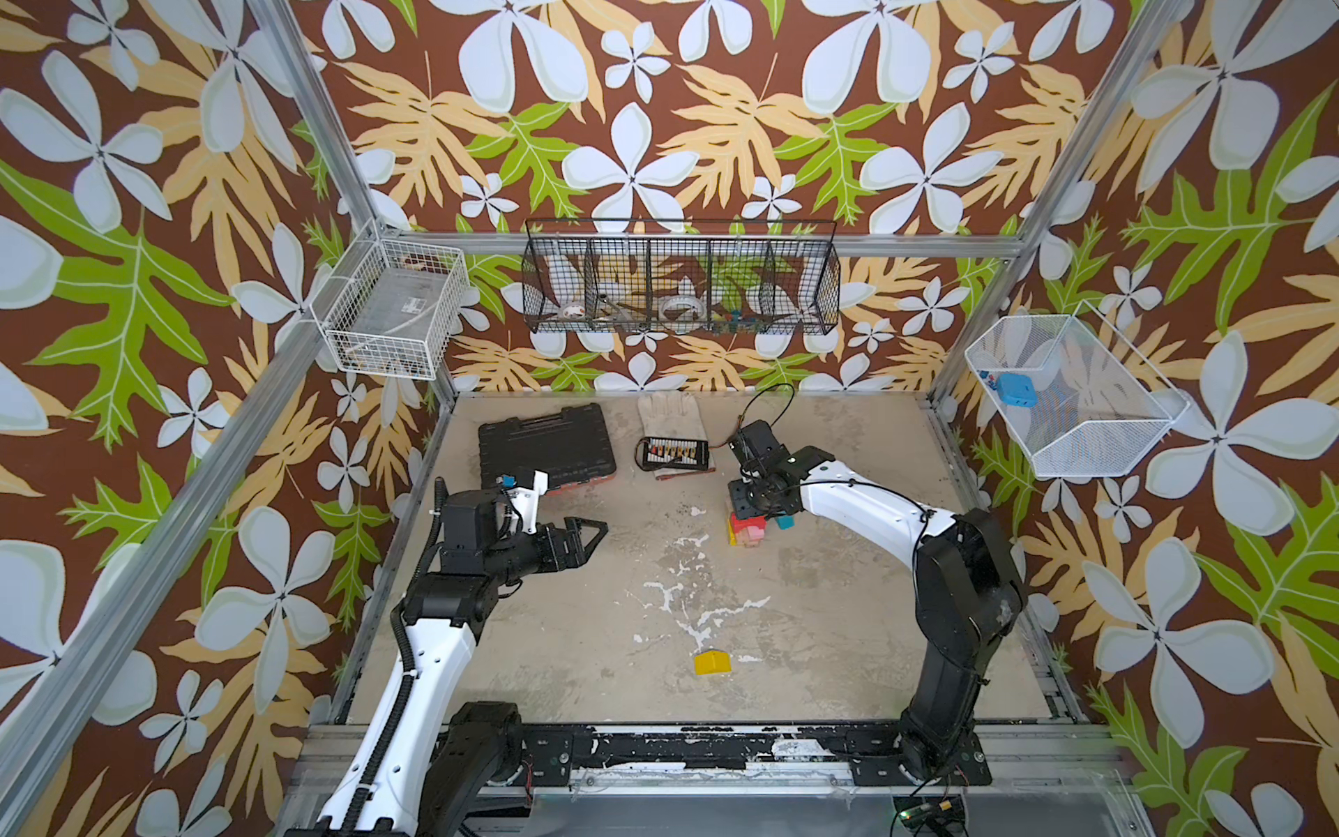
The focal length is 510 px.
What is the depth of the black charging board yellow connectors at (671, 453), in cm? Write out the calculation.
Edge pixels: (634, 453), (708, 453)
Actual size ≈ 15.7 cm
Size in the image = 708 - 634 = 74 px
Distance = focal length · actual size / size in the image = 510 · 15.7 / 74 = 108.2 cm
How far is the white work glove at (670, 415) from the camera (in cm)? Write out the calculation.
Edge pixels: (640, 415), (701, 415)
Actual size ≈ 14.1 cm
Size in the image = 701 - 640 = 61 px
Distance = focal length · actual size / size in the image = 510 · 14.1 / 61 = 117.9 cm
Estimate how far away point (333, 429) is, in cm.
83.4
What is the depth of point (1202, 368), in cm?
62.8
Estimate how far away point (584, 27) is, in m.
0.705
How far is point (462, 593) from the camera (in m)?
0.543
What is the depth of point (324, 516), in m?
0.812
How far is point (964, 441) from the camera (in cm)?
118.0
